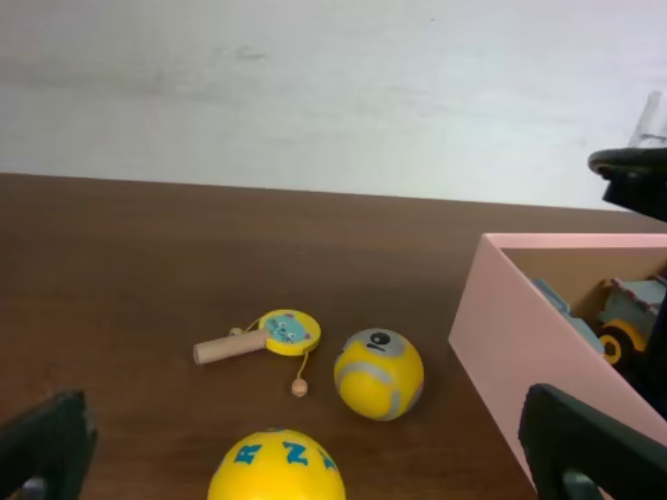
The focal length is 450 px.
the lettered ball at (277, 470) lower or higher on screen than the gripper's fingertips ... lower
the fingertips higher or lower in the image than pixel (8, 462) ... higher
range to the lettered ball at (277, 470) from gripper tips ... 11.9 centimeters
